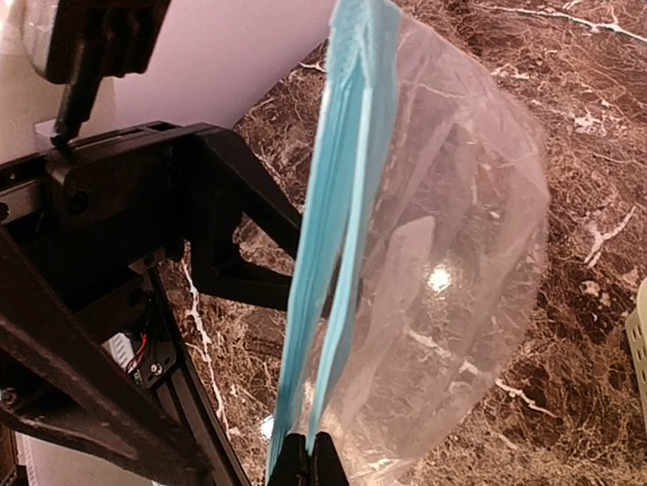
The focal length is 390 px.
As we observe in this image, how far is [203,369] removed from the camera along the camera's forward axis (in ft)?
1.28

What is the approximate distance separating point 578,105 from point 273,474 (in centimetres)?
39.3

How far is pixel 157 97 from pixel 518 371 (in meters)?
0.56

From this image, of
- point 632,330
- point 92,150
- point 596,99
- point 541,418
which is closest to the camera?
point 92,150

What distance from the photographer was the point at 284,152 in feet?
1.54

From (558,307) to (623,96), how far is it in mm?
226

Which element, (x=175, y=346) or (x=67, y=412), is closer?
(x=67, y=412)

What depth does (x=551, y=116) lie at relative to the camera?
31.6 cm

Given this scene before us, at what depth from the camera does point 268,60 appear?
1.866 feet

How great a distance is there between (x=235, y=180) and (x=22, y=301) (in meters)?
0.08

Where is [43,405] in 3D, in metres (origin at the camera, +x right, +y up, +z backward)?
(-0.081, -0.047, -0.085)

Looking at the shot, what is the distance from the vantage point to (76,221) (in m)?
0.10

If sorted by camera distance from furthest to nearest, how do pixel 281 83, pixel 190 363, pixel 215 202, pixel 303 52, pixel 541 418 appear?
pixel 303 52 > pixel 281 83 > pixel 190 363 > pixel 541 418 > pixel 215 202

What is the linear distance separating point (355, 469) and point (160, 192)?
0.840 feet

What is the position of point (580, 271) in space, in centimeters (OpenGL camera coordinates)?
(20.0, -2.1, -25.5)

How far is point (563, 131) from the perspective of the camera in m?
0.30

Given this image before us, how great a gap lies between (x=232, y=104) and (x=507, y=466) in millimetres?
592

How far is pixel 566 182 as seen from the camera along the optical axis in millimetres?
287

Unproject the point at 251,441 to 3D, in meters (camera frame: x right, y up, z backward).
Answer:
(-0.066, -0.185, -0.327)

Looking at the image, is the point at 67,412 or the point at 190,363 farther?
the point at 190,363

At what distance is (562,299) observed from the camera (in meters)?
0.26

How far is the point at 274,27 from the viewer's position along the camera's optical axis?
538 millimetres

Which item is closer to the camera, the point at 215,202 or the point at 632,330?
the point at 215,202
